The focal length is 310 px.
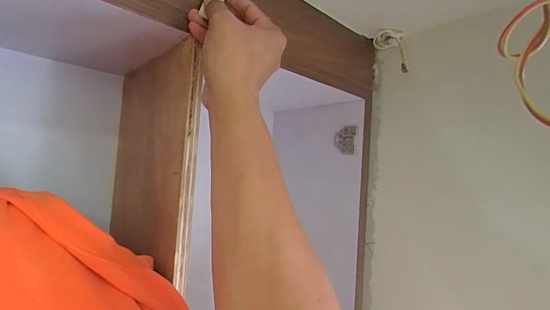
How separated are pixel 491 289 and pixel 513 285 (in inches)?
1.45

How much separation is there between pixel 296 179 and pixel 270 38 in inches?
15.67

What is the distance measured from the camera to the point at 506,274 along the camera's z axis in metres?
0.407

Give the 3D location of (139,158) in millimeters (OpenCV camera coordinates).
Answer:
(-190, 5, 438)

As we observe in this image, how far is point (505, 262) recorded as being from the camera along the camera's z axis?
0.409 metres

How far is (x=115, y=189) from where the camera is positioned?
0.510m

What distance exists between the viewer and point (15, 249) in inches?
9.55

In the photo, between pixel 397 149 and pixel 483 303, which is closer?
pixel 483 303

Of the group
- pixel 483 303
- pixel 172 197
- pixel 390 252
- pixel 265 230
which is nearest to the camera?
pixel 265 230

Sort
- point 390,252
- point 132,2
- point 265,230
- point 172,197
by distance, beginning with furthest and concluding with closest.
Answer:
point 390,252 → point 172,197 → point 132,2 → point 265,230

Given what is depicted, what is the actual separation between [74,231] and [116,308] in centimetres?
8.5

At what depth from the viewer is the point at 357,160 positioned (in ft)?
1.882

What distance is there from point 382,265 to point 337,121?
10.89 inches

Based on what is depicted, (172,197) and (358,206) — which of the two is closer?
(172,197)

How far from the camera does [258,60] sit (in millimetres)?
295

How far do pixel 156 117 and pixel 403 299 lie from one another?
1.631 ft

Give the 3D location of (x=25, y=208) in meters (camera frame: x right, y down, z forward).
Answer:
(-0.218, 0.047, 0.273)

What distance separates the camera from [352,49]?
547mm

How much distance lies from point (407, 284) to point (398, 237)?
0.256ft

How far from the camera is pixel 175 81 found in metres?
0.368

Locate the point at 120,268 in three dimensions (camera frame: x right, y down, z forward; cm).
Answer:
(-14.7, 10.8, 29.6)

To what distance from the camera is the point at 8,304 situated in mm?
214

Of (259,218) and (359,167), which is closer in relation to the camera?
(259,218)
